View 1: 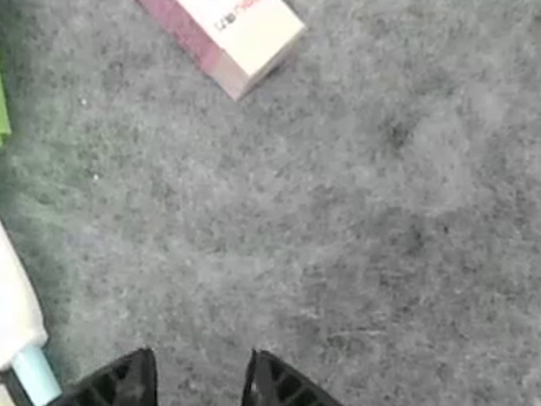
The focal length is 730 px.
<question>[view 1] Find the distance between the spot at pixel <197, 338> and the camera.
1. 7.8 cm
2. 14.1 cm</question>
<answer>2. 14.1 cm</answer>
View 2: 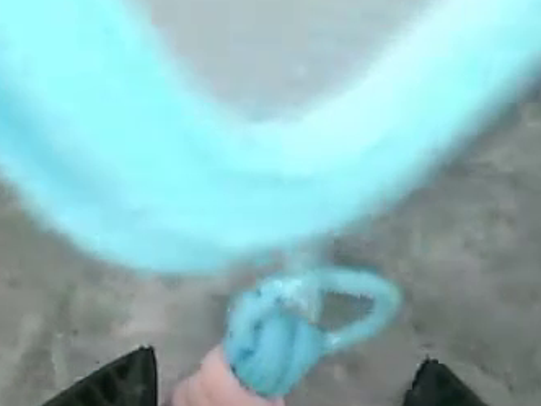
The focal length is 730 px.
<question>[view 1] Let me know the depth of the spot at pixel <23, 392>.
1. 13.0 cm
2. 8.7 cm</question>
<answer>1. 13.0 cm</answer>
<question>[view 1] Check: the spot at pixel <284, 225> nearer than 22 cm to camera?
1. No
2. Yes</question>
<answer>2. Yes</answer>
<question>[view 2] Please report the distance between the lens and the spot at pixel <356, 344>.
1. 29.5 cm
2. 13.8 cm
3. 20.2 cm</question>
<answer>2. 13.8 cm</answer>
